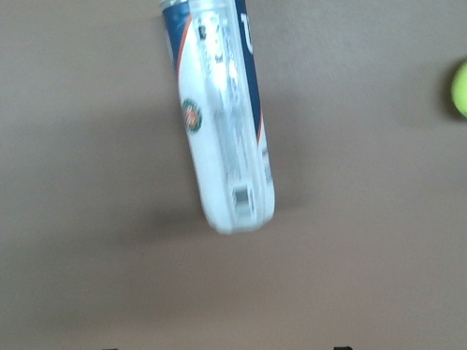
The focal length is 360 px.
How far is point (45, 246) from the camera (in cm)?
44.3
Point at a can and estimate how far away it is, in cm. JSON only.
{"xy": [210, 44], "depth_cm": 28.9}
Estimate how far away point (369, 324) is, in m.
0.478
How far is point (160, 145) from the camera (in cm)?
39.4
